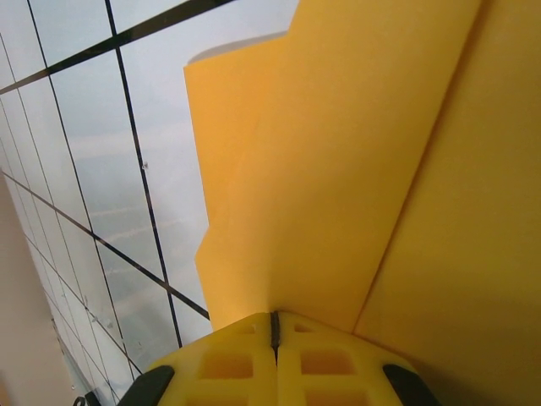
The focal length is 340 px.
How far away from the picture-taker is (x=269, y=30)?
0.221 ft

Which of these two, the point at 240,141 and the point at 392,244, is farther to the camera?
the point at 240,141

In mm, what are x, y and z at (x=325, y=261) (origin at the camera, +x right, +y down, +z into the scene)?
(12, 12, 76)

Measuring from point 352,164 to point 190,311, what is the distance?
0.103 meters

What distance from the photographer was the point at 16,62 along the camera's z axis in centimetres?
23.2

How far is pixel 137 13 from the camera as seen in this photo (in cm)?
10.1

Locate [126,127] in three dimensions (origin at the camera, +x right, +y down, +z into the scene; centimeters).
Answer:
(-5.7, -3.1, 13.1)

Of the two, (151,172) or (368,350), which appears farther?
(151,172)

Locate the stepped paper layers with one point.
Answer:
(338, 169)

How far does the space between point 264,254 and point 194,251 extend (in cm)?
4.0

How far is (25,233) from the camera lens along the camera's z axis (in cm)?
52.9

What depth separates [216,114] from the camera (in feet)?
0.285

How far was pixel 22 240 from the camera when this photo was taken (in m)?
0.554

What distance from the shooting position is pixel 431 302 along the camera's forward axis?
0.198 ft

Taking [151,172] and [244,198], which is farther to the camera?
[151,172]

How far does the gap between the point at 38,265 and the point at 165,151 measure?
1.743 feet

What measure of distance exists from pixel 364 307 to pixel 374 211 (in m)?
0.023

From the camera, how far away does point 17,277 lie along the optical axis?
564 millimetres
